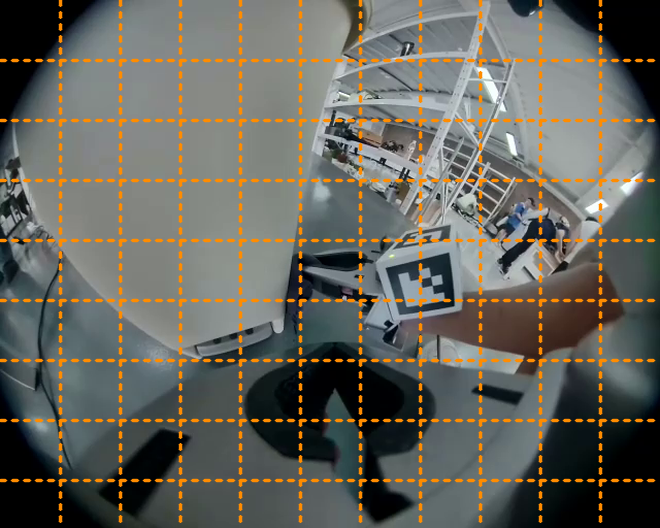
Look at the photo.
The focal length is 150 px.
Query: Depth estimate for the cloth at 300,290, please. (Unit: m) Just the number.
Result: 0.216
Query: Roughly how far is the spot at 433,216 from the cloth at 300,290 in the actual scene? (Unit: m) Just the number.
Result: 1.508
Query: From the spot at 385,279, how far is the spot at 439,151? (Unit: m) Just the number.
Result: 1.047
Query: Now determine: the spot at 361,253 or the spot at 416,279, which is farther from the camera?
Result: spot at 361,253
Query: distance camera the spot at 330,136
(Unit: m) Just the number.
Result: 1.594
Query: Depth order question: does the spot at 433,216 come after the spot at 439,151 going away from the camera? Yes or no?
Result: Yes
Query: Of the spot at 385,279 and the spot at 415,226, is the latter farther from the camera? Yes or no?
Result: Yes
